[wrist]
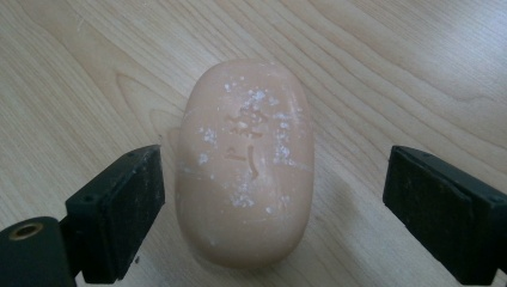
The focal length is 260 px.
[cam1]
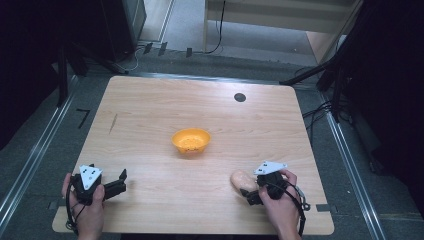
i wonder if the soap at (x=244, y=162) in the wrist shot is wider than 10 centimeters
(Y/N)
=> N
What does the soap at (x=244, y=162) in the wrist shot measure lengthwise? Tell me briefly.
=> Estimated 8.6 centimeters.
